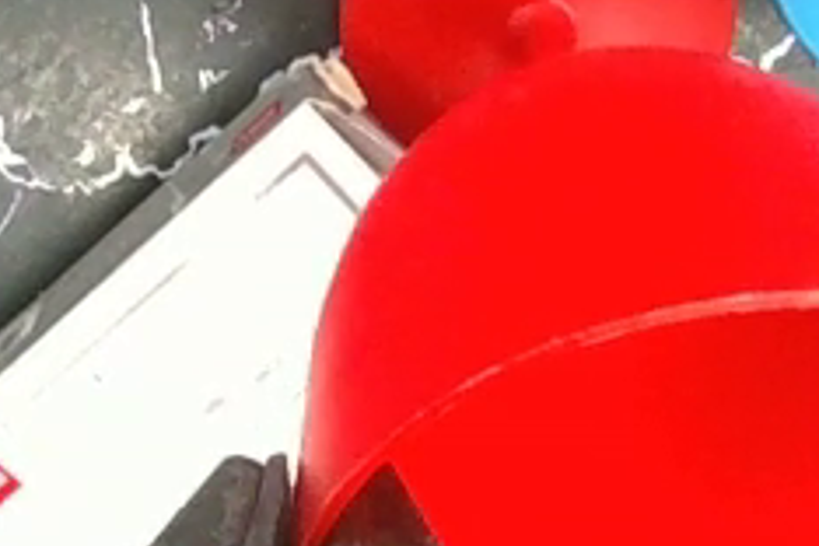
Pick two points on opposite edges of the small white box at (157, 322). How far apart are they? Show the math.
Actual span ≈ 5.2 cm
Opposite edges: (91, 250), (278, 453)
Span in the image = √((278 - 91)² + (453 - 250)²) = 276 px
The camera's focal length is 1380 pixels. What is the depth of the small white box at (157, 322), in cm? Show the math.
Depth = focal length · actual span / span in the image = 1380 · 5.2 / 276 = 26.0 cm
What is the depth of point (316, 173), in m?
0.240
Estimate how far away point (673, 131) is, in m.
0.129
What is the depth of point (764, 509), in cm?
16.1
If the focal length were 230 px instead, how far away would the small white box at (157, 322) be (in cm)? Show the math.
Depth = focal length · actual span / span in the image = 230 · 5.2 / 276 = 4.3 cm
